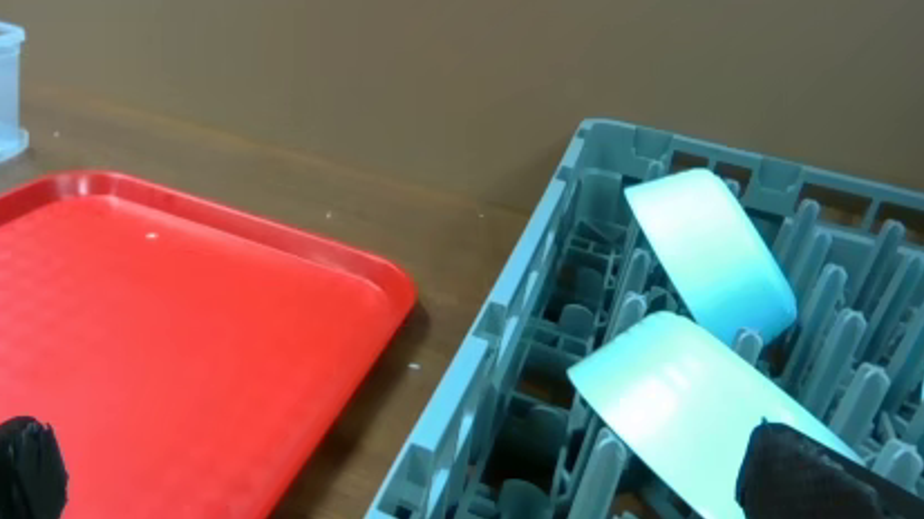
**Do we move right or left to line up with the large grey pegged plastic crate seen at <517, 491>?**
right

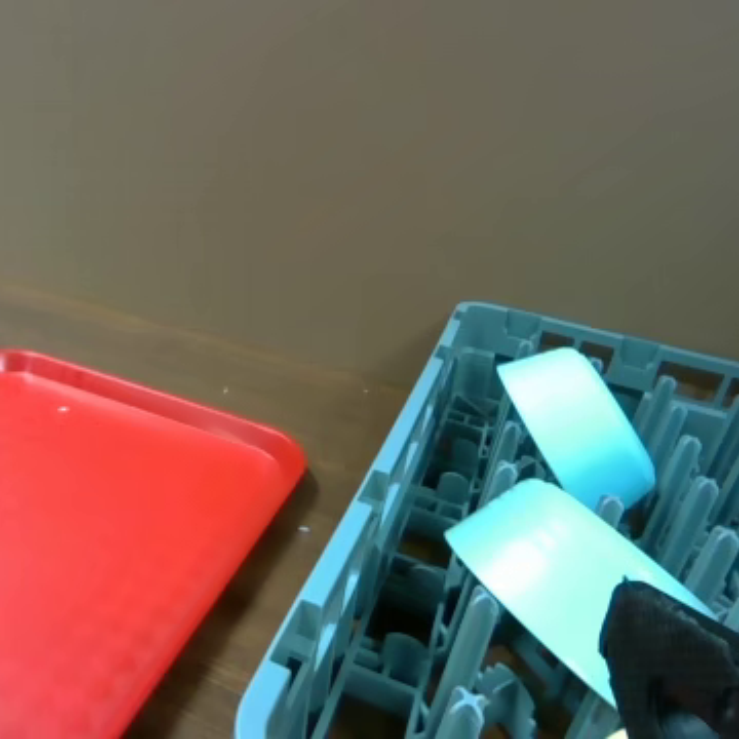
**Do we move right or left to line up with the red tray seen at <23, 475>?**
left

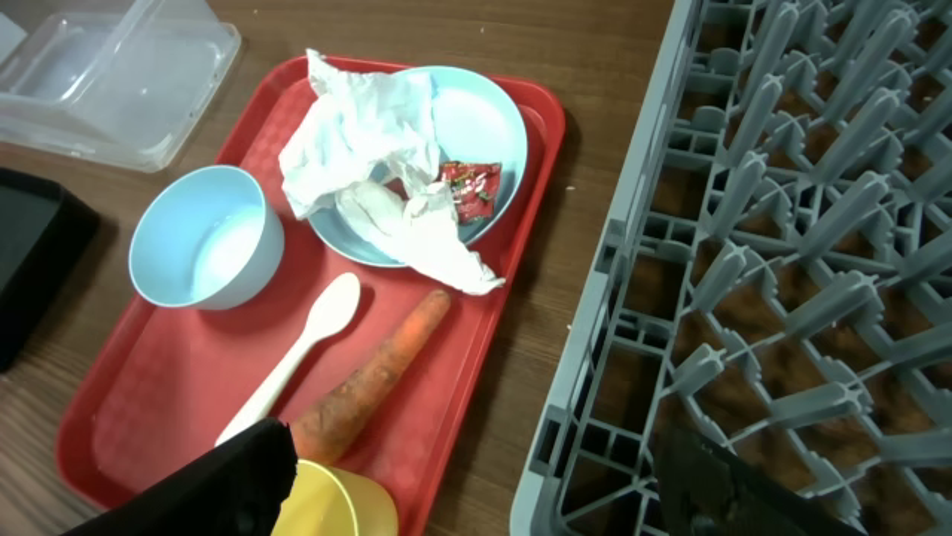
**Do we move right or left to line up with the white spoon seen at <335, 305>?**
left

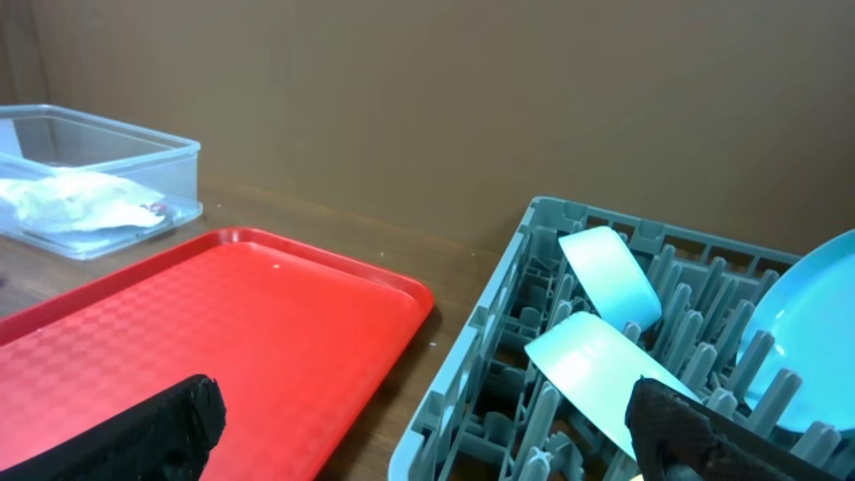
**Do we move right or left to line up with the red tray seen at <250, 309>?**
left

